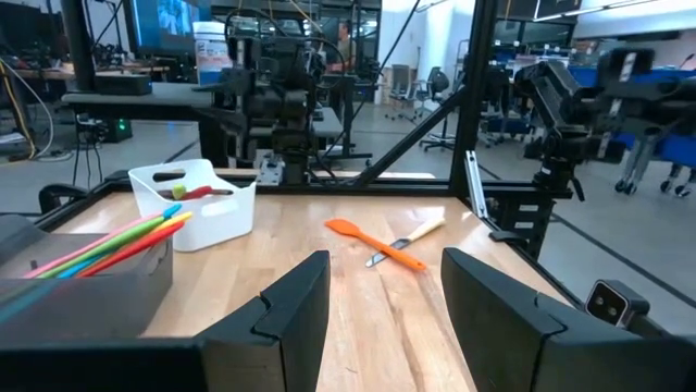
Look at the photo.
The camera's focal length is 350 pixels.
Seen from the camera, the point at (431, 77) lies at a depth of 197.5 in.
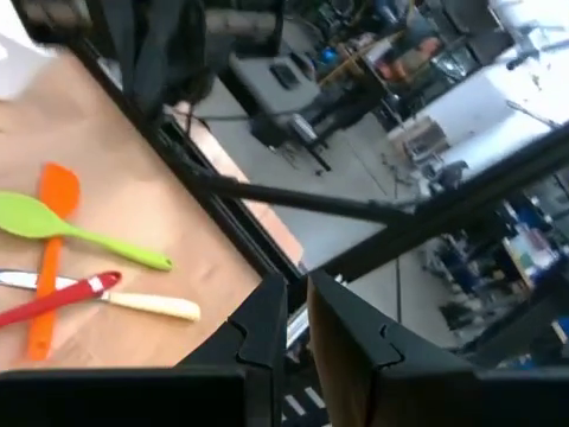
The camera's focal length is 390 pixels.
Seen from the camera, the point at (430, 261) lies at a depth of 205.6 in.
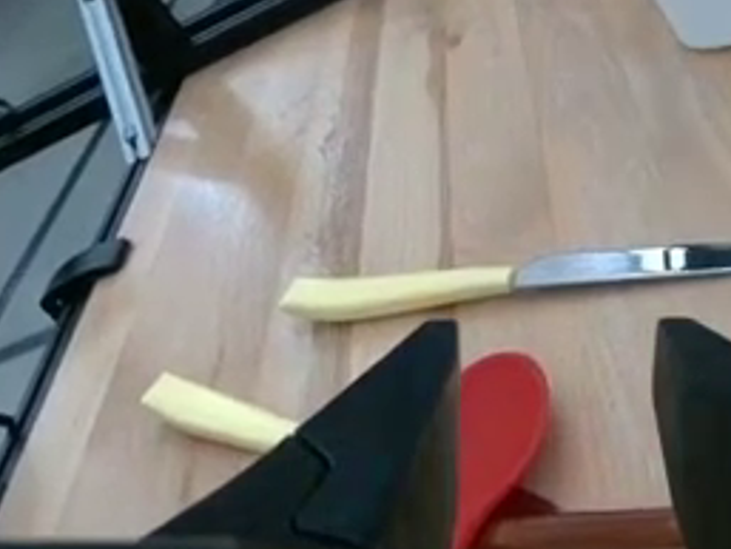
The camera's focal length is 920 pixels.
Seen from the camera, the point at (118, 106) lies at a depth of 26.4 in.
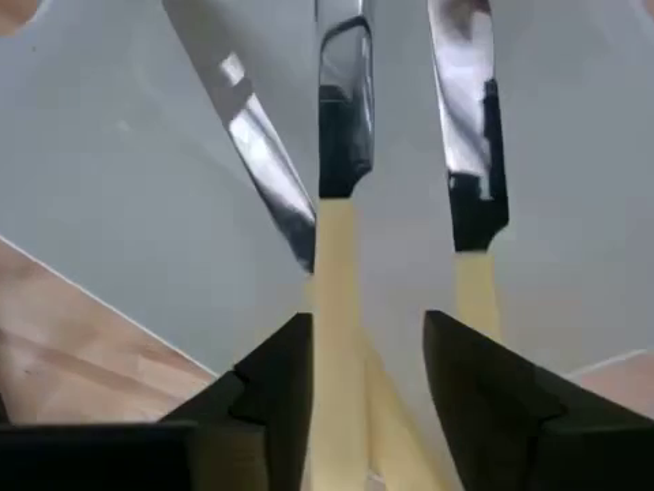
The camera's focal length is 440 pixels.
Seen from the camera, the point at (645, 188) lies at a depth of 6.0 in.
